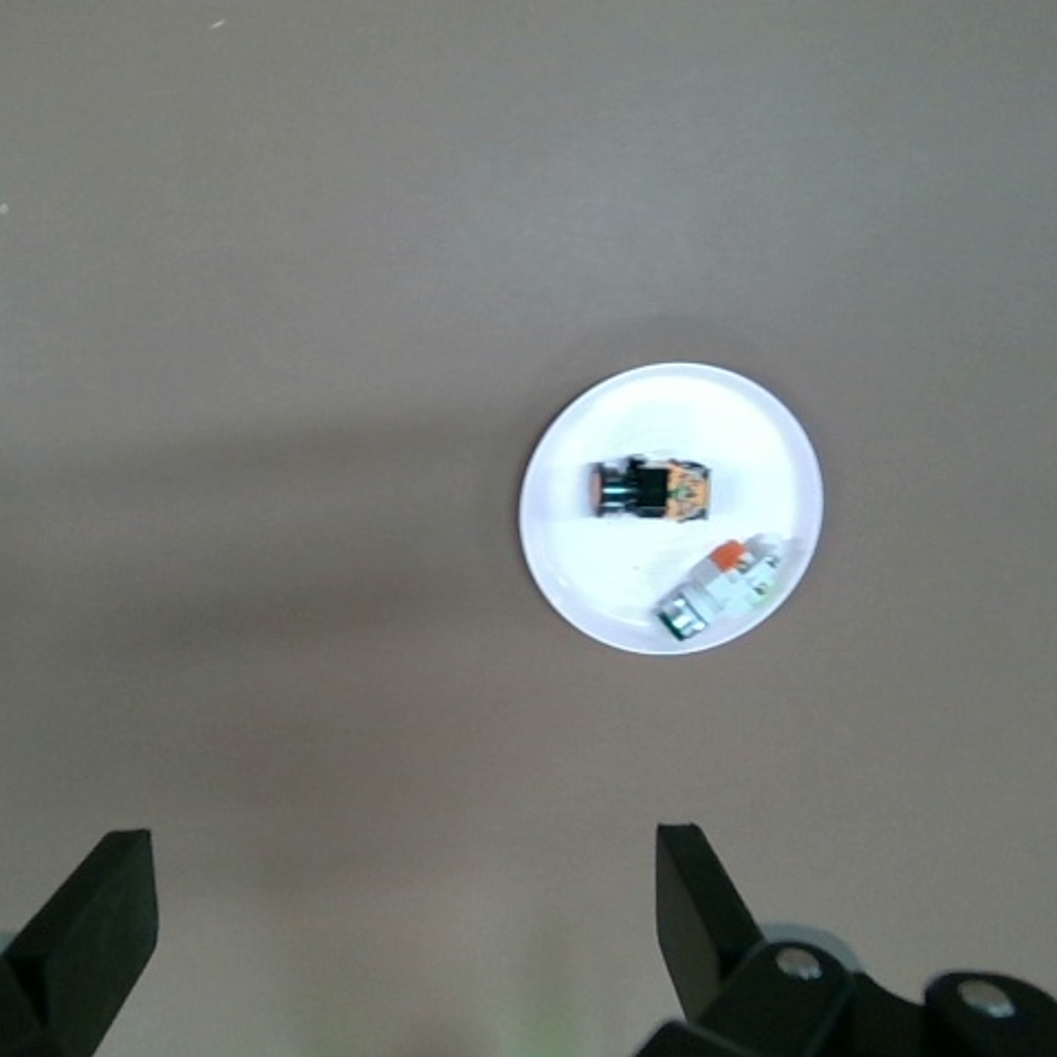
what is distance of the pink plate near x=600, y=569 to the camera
Approximately 0.550 meters.

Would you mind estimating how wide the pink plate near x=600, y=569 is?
Approximately 0.188 meters.

